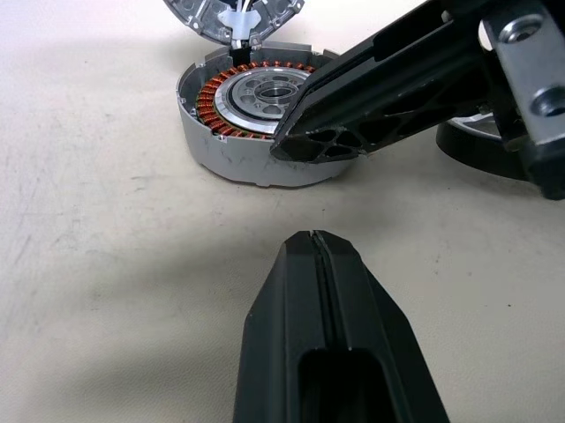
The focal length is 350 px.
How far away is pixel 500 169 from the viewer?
0.16 metres

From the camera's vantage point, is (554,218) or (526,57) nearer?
(526,57)

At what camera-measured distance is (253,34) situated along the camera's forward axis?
18.7 cm

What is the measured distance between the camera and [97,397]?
0.10m

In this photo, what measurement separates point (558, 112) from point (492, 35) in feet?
0.07

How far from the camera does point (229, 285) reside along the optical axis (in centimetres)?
12.2

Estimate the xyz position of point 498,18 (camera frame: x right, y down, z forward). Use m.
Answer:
(0.046, -0.042, 0.073)

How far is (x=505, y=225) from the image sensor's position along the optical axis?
14.4 cm

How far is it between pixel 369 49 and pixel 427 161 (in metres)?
0.09

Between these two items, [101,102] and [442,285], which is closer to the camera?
[442,285]

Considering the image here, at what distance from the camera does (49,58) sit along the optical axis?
0.23 meters

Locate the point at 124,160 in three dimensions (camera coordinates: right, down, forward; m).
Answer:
(-0.075, -0.025, 0.165)

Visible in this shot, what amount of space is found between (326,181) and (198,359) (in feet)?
0.30

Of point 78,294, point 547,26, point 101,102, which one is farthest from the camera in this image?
point 101,102

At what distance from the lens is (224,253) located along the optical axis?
132mm

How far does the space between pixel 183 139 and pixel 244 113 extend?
0.136 feet

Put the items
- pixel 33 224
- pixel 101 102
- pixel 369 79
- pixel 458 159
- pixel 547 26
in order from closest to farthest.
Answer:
pixel 547 26
pixel 369 79
pixel 33 224
pixel 458 159
pixel 101 102

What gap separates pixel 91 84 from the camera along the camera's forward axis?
0.21m

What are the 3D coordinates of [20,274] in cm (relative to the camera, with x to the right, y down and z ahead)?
(-9.3, 2.2, 12.3)

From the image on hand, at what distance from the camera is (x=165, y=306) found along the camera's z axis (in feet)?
0.38

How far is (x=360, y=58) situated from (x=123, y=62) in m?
0.19

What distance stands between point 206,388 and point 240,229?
60 mm

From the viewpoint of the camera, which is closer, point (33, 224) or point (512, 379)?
point (512, 379)
